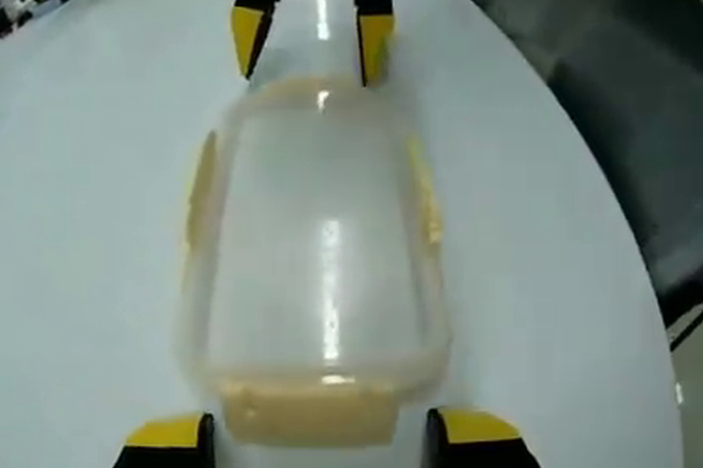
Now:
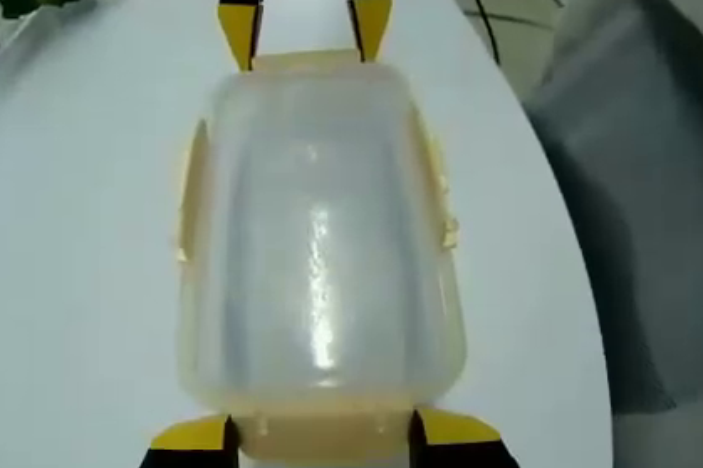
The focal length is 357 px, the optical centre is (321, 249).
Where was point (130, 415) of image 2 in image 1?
[179, 70]
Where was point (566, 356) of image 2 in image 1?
[493, 55]
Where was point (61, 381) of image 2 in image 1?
[126, 74]
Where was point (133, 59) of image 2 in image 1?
out of view
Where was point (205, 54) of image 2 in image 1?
out of view
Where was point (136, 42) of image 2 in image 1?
out of view
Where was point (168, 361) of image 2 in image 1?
[218, 46]
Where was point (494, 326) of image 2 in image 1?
[432, 35]
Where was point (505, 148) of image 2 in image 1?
out of view
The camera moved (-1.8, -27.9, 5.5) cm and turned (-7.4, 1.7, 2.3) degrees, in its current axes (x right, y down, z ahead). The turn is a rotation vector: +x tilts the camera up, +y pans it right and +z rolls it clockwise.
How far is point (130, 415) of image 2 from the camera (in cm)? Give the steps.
Match in image 1: (179, 70)
Lens distortion: too large to triangulate
Estimated depth ~ 17.7 cm
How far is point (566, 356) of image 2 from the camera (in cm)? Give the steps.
Match in image 1: (493, 55)
Lens distortion: too large to triangulate
Estimated depth ~ 18.1 cm
